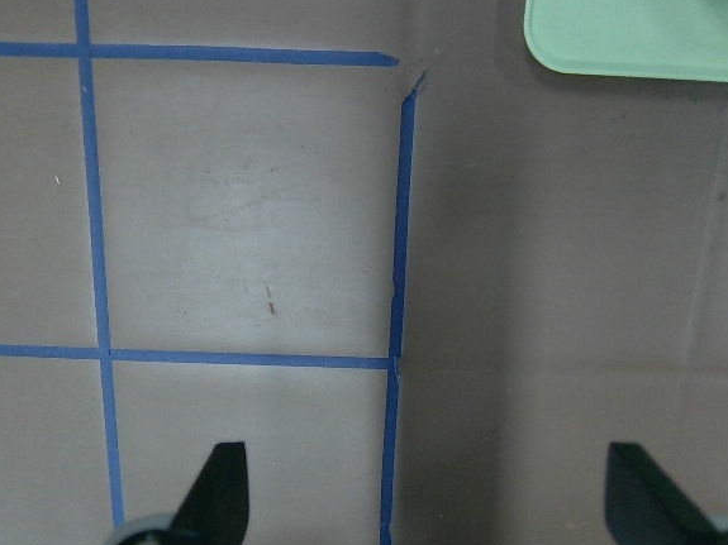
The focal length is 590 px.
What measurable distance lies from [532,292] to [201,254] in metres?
0.27

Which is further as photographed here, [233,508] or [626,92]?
[626,92]

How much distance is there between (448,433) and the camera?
0.51m

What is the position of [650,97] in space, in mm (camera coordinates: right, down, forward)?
(214, -131, 438)

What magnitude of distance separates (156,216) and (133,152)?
0.170 feet

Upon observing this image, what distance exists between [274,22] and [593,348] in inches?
14.17

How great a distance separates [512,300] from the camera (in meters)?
0.48

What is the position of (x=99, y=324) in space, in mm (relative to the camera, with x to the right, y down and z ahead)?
(-219, 43, 494)

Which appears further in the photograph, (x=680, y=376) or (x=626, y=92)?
(x=680, y=376)

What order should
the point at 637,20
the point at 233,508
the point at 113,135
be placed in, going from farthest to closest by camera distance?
the point at 113,135, the point at 637,20, the point at 233,508

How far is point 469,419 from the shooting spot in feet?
1.67

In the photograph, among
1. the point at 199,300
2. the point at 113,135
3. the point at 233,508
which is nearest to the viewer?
the point at 233,508

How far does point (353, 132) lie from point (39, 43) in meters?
0.24

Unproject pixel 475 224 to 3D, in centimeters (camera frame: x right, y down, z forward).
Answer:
(8.8, -3.8, 46.6)

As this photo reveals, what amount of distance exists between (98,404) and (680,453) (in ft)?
1.66

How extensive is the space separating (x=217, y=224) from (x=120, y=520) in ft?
0.96

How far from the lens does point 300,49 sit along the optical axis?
436 millimetres

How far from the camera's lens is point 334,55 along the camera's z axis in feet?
1.43

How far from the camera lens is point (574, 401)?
50.3 cm

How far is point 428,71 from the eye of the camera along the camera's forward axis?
438mm

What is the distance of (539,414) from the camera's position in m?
0.51

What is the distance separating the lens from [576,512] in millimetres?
531

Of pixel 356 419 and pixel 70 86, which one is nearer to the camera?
pixel 70 86
